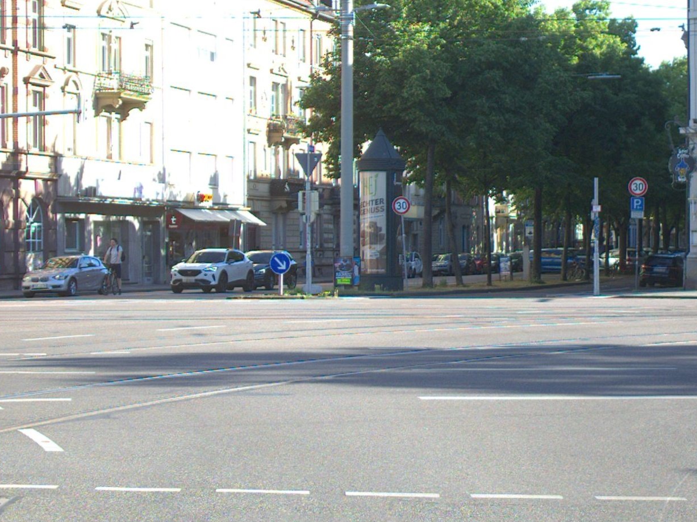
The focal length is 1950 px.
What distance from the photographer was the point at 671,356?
74.0 feet

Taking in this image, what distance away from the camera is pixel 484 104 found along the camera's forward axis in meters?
71.7

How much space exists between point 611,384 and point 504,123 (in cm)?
5014

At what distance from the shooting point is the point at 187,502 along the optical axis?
1046 cm

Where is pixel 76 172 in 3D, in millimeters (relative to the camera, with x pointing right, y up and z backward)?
(-10651, 3446, -76401)

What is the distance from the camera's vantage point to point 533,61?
71.0m

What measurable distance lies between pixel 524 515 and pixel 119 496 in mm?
2208

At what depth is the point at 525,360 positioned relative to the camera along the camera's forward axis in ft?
70.7

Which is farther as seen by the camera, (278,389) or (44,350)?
(44,350)

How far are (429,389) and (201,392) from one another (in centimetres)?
210

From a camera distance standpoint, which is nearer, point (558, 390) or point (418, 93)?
point (558, 390)

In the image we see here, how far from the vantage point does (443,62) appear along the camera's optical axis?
66.1 meters

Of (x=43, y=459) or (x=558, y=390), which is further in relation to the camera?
(x=558, y=390)

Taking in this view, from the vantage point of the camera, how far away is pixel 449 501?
10.7 meters

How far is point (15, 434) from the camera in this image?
13919mm

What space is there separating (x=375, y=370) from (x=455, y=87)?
47697 millimetres

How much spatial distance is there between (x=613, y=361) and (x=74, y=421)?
8.44m

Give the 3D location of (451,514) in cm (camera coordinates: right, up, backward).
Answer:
(55, -134, -1032)

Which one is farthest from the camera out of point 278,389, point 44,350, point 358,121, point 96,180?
point 96,180

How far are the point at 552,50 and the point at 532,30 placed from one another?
1173 mm

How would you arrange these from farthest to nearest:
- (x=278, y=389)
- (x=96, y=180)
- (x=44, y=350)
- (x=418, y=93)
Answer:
(x=96, y=180) → (x=418, y=93) → (x=44, y=350) → (x=278, y=389)

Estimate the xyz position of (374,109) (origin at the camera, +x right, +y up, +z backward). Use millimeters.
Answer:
(924, 5303, -68603)

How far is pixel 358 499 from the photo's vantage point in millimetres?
10796
